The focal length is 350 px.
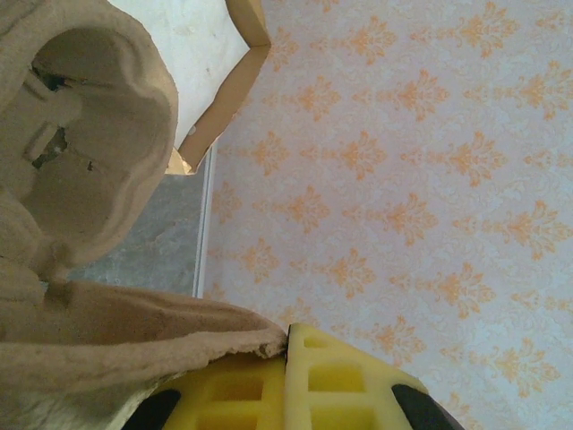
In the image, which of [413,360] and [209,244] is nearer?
[413,360]

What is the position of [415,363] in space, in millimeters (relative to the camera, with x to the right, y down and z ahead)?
(152, 168, 398)

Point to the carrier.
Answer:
(89, 134)

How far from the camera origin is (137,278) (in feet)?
1.035

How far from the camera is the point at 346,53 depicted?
43.9cm

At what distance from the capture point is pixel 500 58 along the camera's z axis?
0.377 meters

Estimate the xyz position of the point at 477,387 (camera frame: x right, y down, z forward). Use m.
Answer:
(0.210, 0.184, 0.374)

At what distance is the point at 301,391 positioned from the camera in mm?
62

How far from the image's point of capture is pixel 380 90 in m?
0.423

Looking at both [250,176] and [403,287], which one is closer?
[403,287]

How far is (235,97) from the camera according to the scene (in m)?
0.356

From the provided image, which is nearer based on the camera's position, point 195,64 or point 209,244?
point 195,64

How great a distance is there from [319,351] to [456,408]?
15.65 inches

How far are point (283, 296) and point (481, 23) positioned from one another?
1.287 feet

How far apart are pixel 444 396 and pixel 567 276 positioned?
0.585ft

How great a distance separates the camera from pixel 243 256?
0.481 m

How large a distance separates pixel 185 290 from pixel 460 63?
39.6 cm

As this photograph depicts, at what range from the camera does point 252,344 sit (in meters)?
0.075
